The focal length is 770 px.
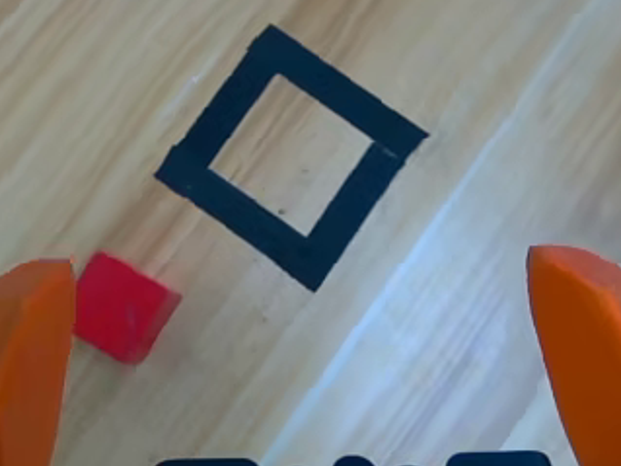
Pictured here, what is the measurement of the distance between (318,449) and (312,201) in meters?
0.124

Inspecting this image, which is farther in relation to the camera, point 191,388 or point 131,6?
point 131,6

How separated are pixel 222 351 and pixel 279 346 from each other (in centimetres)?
2.9

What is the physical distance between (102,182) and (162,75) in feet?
0.214

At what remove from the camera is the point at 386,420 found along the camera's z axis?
0.382 m

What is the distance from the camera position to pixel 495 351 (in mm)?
389

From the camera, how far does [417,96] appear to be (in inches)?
15.94

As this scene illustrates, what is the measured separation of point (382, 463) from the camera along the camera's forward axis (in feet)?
1.244

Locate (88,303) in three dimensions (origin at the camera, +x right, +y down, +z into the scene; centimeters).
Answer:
(-10.2, 3.2, 34.5)

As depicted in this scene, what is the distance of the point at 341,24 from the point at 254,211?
110 millimetres

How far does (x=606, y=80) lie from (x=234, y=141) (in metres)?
0.196

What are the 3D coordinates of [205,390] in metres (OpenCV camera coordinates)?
(-0.053, 0.079, 0.381)

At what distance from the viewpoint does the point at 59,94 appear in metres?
0.399

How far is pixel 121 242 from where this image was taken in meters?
0.389

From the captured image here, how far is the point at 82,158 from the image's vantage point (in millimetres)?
395

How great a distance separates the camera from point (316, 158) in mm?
399

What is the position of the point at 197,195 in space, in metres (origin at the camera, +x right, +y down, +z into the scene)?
(-0.059, -0.019, 0.394)

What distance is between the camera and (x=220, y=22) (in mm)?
407

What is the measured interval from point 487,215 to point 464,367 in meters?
0.078
